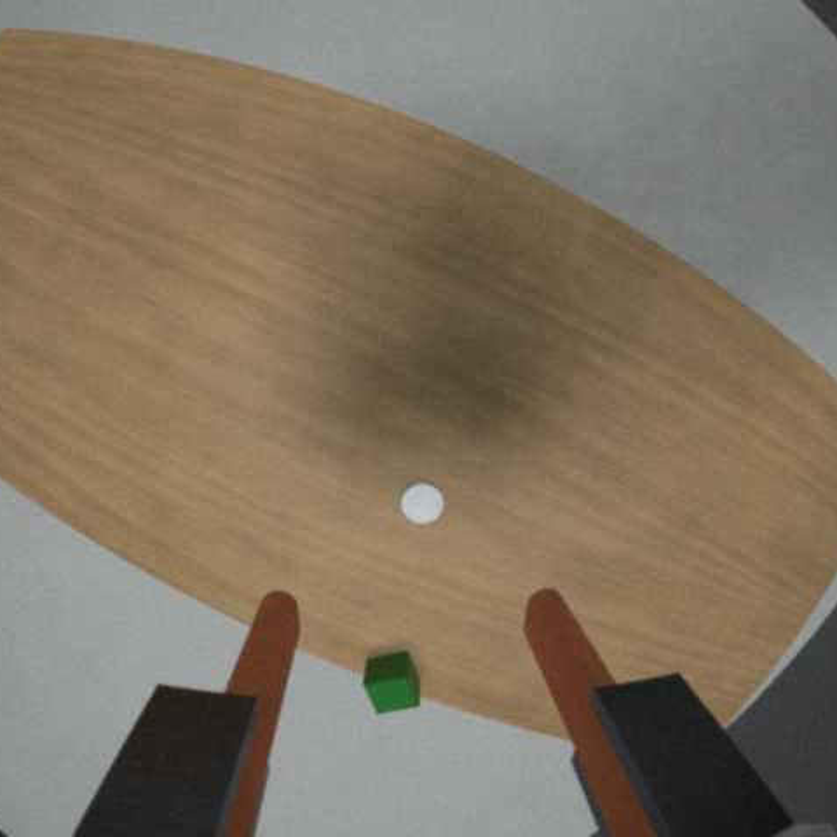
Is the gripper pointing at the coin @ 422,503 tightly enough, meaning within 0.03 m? yes
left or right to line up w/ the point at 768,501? Right, I think.
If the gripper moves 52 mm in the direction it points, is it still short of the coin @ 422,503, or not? yes
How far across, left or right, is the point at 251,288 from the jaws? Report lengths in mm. Close to 70 mm left.
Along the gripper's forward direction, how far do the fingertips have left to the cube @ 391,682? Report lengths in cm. 9.4 cm or so.
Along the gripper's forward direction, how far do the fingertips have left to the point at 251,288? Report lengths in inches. 4.7 in.
